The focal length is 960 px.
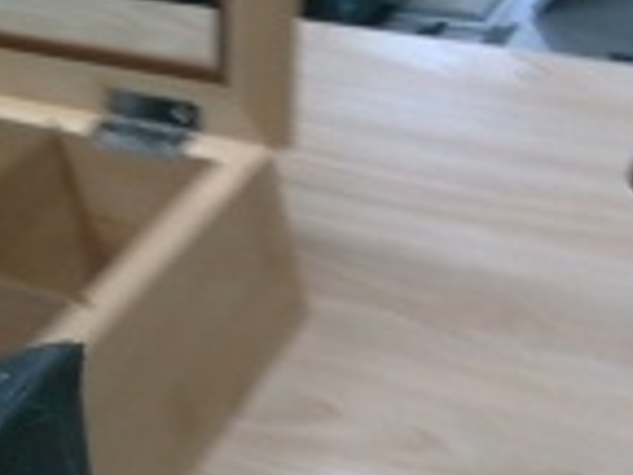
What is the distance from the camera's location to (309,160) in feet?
1.43

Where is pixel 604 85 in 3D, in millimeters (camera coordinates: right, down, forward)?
(136, -71, 445)

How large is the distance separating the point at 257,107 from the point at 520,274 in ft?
0.38

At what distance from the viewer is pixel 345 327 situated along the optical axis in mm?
347

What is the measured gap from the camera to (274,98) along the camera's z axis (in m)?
0.32

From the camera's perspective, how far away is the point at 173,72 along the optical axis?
32.5 cm

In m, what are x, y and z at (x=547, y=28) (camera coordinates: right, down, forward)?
(0.463, -0.414, 1.904)

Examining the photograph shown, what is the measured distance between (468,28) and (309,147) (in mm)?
1594

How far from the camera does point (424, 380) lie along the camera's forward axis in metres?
0.32

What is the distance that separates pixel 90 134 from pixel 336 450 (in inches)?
5.30

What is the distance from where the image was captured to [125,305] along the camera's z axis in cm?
26.4

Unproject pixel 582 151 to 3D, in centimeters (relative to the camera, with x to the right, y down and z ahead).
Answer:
(11.5, -3.7, 40.7)

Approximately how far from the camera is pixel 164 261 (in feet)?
0.91

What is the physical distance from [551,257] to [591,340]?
0.05m

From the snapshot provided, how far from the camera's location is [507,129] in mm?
430

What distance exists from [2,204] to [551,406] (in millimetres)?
189

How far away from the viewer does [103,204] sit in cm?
34.7

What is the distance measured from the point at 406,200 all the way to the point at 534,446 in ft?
0.46
